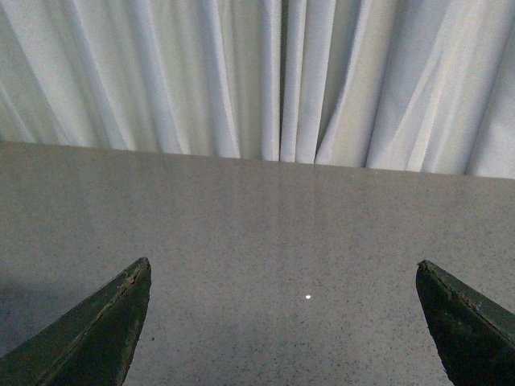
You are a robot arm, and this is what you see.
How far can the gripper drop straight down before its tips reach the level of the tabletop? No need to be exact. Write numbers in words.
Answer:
Twenty-three centimetres
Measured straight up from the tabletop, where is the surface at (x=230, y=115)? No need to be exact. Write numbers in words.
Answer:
Ten centimetres
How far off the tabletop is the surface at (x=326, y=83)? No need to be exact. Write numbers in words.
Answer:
Seventeen centimetres
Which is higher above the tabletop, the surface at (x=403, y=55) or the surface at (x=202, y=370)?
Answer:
The surface at (x=403, y=55)
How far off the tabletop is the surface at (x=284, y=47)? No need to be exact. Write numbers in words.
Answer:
Twenty-three centimetres
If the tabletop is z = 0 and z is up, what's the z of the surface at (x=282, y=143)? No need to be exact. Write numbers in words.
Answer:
Four centimetres
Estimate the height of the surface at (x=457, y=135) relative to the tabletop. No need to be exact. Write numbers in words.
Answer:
Eight centimetres
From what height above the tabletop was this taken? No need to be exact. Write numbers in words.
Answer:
Thirty-one centimetres
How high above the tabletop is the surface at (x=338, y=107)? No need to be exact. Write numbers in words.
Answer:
Thirteen centimetres
